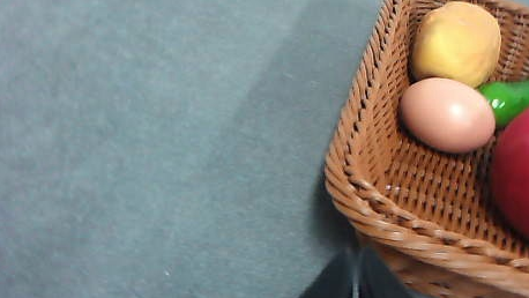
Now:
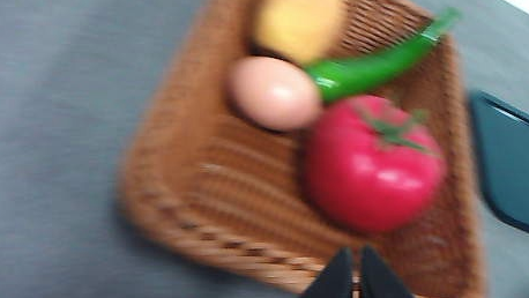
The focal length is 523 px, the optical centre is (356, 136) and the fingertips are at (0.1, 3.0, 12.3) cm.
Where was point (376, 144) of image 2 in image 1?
out of view
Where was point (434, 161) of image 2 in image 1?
out of view
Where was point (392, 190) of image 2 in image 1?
out of view
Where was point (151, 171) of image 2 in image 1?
[354, 169]
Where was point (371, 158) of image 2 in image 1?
out of view
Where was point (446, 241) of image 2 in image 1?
out of view
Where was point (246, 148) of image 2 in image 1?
[422, 171]
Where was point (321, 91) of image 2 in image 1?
[493, 112]
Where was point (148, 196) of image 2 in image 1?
[359, 188]
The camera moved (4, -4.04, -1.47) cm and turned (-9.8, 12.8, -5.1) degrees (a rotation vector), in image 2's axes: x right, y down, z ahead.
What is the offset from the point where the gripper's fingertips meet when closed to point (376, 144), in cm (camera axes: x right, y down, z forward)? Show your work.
Same point in image 1: out of view, so can't triangulate
Depth ≈ 29.4 cm
Right of the camera = (x − centre x) × depth ÷ focal length = (376 − 356) × 29.4 ÷ 523 = 1.1 cm
Down from the camera = (y − centre y) × depth ÷ focal length = (144 − 136) × 29.4 ÷ 523 = 0.4 cm
From the fingertips = (right, down, depth) − fingertips = (1.1, 0.4, 29.4) − (0.1, 3.0, 12.3) = (1.0, -2.6, 17.1) cm
Is that point where the fingertips would close? no
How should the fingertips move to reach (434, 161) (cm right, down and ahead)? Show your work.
Same point in image 1: out of view, so can't triangulate
Depth ≈ 30.9 cm
Right of the camera = (x − centre x) × depth ÷ focal length = (434 − 356) × 30.9 ÷ 523 = 4.6 cm
Down from the camera = (y − centre y) × depth ÷ focal length = (161 − 136) × 30.9 ÷ 523 = 1.5 cm
From the fingertips = (right, down, depth) − fingertips = (4.6, 1.5, 30.9) − (0.1, 3.0, 12.3) = (4.5, -1.5, 18.6) cm
Is that point where the fingertips would close? no
